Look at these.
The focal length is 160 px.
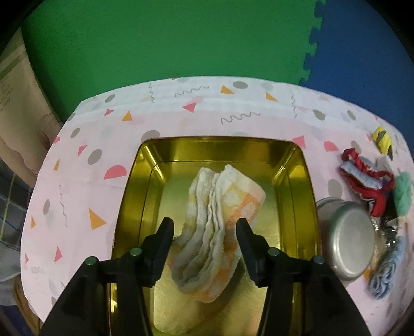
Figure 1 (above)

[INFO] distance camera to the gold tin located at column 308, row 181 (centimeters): 13
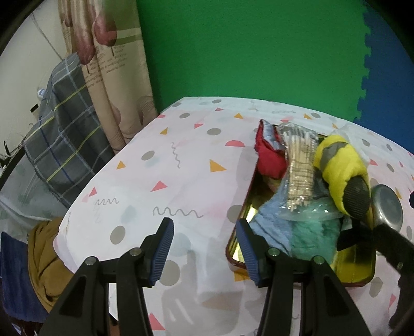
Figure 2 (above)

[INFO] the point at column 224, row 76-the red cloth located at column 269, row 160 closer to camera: red cloth located at column 269, row 160
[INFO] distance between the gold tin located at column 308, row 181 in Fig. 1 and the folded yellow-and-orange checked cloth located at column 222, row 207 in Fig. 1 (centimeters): 9
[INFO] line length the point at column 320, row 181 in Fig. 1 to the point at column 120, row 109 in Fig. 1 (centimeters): 38
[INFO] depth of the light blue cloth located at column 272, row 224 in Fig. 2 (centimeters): 15
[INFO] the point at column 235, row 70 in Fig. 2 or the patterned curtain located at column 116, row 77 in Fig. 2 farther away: point at column 235, row 70 in Fig. 2
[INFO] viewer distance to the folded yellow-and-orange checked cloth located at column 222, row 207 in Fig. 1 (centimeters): 13
